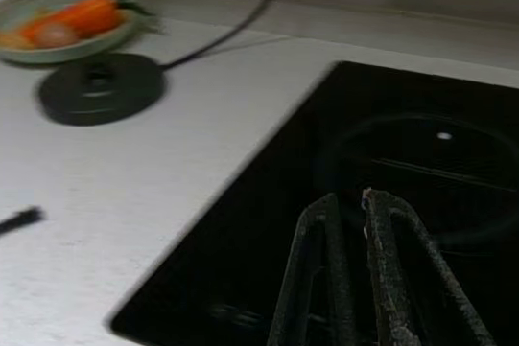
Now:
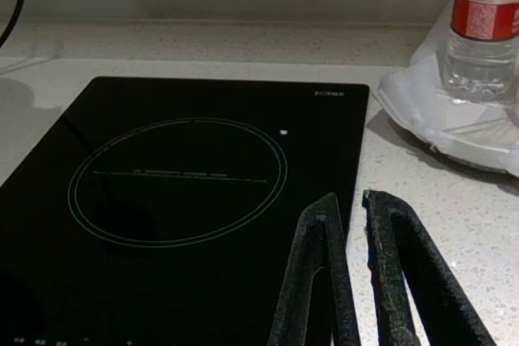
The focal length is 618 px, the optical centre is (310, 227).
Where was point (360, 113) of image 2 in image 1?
out of view
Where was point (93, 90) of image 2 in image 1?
[337, 74]
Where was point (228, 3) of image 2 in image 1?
[480, 3]
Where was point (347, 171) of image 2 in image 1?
out of view
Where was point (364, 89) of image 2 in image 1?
out of view
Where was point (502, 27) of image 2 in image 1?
out of view
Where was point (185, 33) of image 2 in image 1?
[428, 27]
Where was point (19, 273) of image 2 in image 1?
[273, 241]
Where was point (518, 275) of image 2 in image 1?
out of view
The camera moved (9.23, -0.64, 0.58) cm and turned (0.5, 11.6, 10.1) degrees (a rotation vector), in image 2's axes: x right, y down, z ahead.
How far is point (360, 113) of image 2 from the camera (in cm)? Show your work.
Same point in image 1: out of view, so can't triangulate
Depth ≈ 59.0 cm
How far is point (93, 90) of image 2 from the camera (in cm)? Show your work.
Same point in image 1: (337, 74)
Lens distortion: small
With the camera's turn undone = (337, 74) rotated by (-0.5, -11.6, -10.1) degrees = (184, 86)
Shift in x = 184 - 93 = 91 px
Pixels from centre = 184 - 310 = -126 px
Depth = (focal length × move right - pixels from centre × move ahead) / shift = (618 × 9.23 - (-126) × 0.58) / 91 = (5704.14 - (-73.08)) / 91 = 5777.22 / 91 = 63.5 cm
